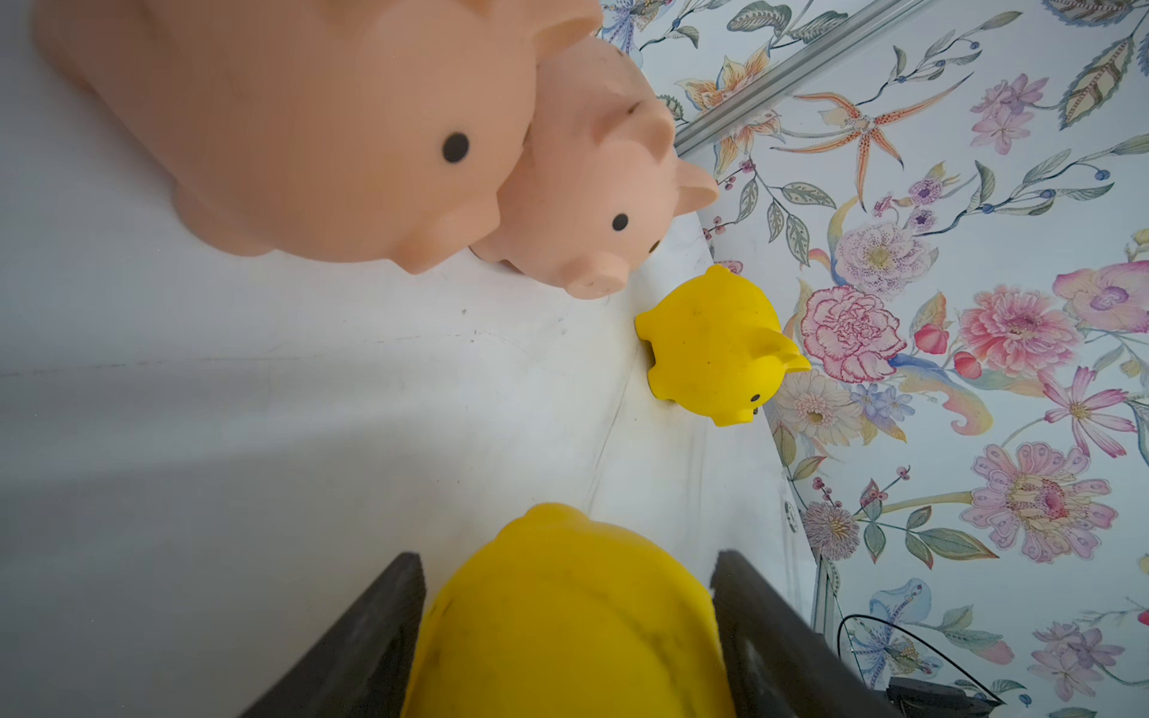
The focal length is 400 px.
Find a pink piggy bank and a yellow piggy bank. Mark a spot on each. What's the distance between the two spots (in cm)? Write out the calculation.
Pink piggy bank: pixel (333, 123), depth ≈ 7.8 cm
Yellow piggy bank: pixel (712, 330), depth ≈ 29.7 cm
Gap across the image ≈ 15.4 cm
Depth gap = 29.7 − 7.8 = 21.9 cm
Straight-line distance = √(gap across the image² + depth gap²) = √(15.4² + 21.9²) = 26.8 cm
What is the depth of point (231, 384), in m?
0.110
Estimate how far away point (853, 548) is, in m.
0.666
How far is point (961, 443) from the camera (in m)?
0.591
